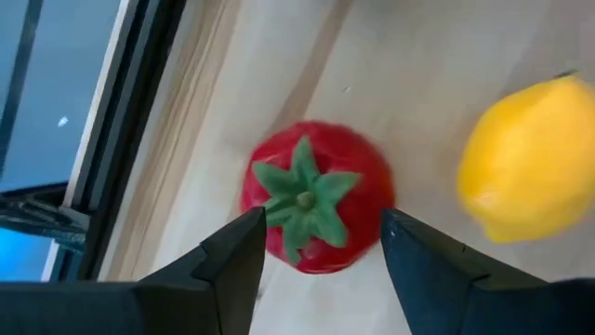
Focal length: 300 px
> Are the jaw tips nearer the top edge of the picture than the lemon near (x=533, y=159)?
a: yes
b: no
b
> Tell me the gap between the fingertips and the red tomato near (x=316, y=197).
10 mm.
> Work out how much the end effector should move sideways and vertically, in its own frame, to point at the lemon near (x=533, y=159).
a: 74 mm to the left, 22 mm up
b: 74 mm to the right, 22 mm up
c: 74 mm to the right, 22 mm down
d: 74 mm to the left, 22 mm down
b
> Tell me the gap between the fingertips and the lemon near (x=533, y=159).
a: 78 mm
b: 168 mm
a
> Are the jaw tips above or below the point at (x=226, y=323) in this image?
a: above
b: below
a
